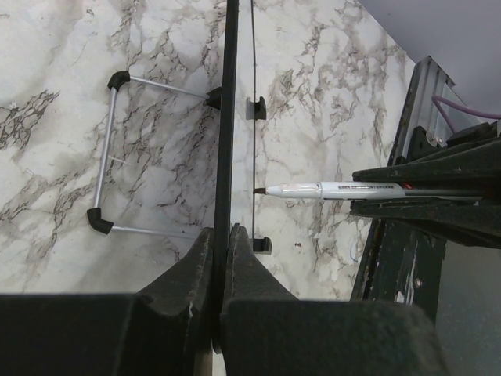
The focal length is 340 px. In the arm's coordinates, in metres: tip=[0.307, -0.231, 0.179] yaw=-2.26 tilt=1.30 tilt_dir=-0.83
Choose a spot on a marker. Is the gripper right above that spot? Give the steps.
Marker: pixel (325, 189)
Spot straight below the gripper: (137, 282)
Gap right in the image ≈ 0.055 m
Gap up in the image ≈ 0.028 m
Image right, in the arm's axes = (cos(yaw), sin(yaw)) = (cos(-2.26), sin(-2.26)) = (-0.636, -0.772)
Image up, in the arm's axes = (-sin(yaw), cos(yaw)) = (0.772, -0.636)
Move = gap right × image right + gap up × image up = 0.055 × (-0.636, -0.772) + 0.028 × (0.772, -0.636) = (-0.013, -0.060) m
Target = tip + move = (0.307, -0.231) + (-0.013, -0.060) = (0.294, -0.291) m
Distance to move = √((-0.013)² + (-0.060)²) = 0.061 m
Lined up (within 0.02 m)? 0.061 ≥ 0.02, so no
